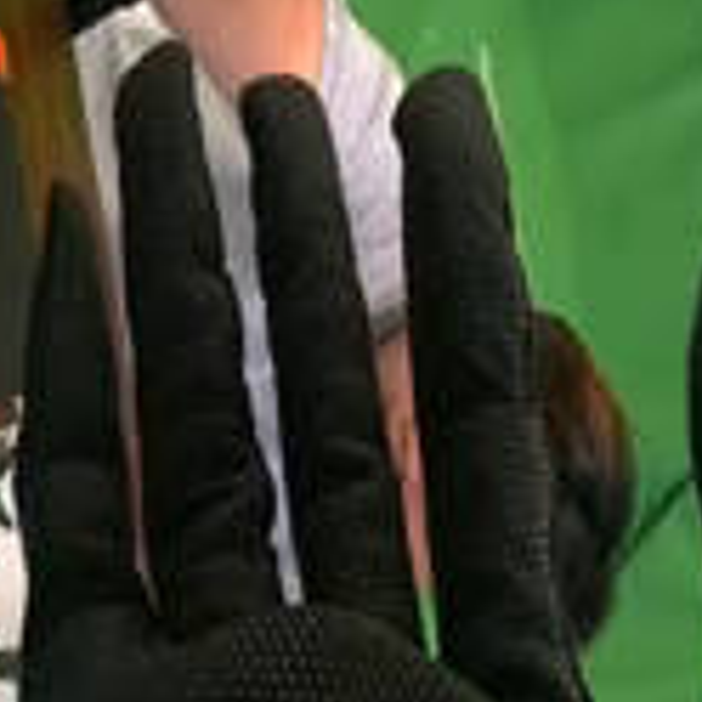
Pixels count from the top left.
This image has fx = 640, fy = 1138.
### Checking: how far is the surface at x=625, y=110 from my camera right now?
1.42 m

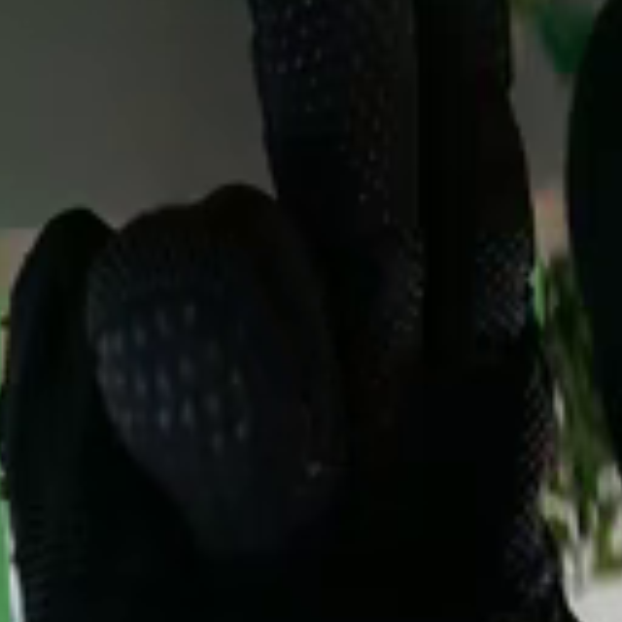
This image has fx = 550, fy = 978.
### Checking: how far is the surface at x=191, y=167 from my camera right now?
0.25 m

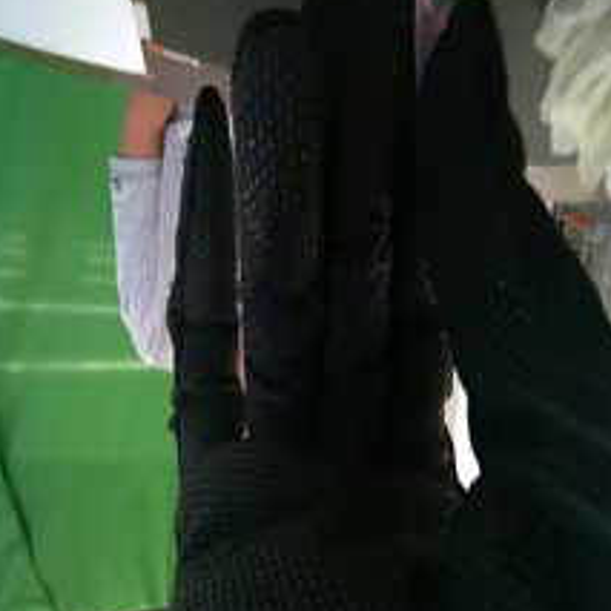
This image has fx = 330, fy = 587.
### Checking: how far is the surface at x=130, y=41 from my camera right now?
0.21 m

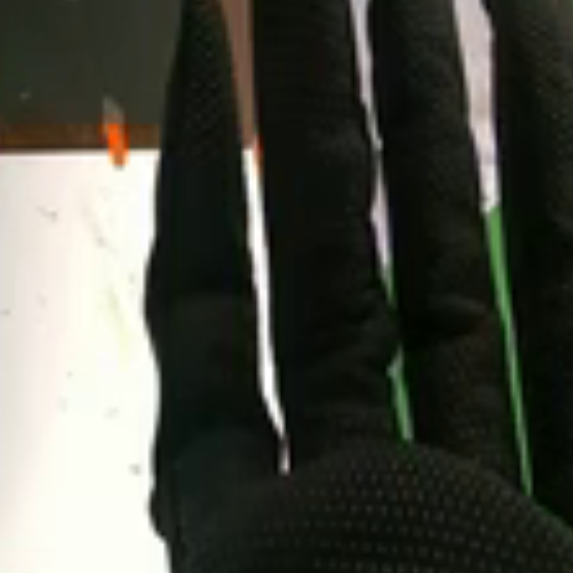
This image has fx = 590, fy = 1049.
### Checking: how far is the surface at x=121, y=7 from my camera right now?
0.31 m

